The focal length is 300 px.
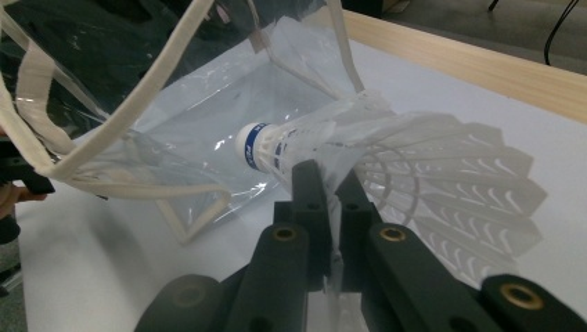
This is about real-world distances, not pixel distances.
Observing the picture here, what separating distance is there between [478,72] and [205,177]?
360 mm

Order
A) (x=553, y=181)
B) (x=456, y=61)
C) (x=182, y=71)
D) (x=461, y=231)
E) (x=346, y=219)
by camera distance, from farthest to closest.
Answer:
(x=182, y=71)
(x=456, y=61)
(x=553, y=181)
(x=461, y=231)
(x=346, y=219)

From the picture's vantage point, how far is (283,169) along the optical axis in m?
0.16

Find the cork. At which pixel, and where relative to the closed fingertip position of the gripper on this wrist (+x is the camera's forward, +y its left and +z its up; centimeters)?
(259,147), offset (6.4, 2.8, 1.7)

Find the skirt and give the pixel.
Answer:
(321, 137)

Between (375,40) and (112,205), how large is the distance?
0.43 meters

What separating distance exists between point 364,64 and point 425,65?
0.08 metres

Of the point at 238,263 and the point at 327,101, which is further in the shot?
the point at 327,101

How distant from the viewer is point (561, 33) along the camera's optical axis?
1386mm

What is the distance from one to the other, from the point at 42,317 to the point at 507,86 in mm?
542

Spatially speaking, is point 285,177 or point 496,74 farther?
point 496,74

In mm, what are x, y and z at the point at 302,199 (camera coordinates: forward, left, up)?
(84, -3, -10)

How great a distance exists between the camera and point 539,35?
1.42 metres

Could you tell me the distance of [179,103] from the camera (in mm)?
445

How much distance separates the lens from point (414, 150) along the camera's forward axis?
0.478 feet

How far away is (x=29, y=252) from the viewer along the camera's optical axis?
324 mm

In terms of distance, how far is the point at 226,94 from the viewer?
43.2 centimetres

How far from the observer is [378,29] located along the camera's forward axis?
492mm

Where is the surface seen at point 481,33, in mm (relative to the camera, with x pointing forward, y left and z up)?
(1540, -970, 680)
